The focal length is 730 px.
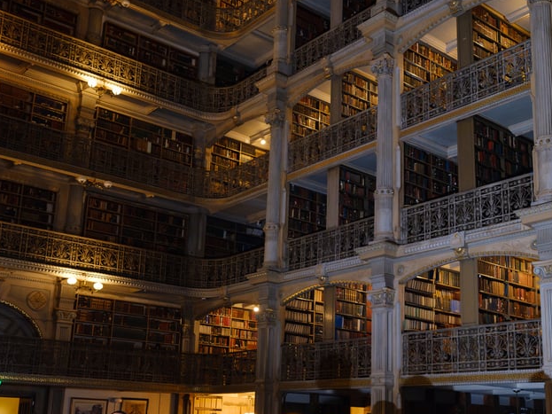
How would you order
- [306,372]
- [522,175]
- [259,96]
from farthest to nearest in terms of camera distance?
[259,96], [306,372], [522,175]

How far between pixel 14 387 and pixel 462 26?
1096 cm

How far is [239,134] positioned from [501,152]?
808 centimetres

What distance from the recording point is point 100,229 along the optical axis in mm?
16645

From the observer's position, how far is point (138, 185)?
1657 centimetres

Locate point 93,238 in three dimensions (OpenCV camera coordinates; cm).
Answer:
(-398, 69, 1642)

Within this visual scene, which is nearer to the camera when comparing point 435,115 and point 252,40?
point 435,115

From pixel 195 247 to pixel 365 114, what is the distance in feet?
19.7

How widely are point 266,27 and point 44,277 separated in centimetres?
769

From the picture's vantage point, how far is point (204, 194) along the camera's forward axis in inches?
694

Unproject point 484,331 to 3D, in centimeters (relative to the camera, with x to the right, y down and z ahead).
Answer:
(308, 185, 1053)

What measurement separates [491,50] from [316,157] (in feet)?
13.5

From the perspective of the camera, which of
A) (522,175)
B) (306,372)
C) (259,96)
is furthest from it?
(259,96)

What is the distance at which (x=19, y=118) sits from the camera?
52.9 ft

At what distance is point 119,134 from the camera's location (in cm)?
1737

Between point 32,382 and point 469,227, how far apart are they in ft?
28.9

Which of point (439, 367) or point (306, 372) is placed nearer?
point (439, 367)

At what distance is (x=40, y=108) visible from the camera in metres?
16.4

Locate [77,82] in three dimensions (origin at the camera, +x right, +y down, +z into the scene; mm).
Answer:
(-4333, -2720, 16568)

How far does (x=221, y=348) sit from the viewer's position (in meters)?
17.4

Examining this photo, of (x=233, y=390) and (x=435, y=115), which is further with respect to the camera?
(x=233, y=390)

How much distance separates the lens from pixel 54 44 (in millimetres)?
16025

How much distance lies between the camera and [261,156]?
1652cm
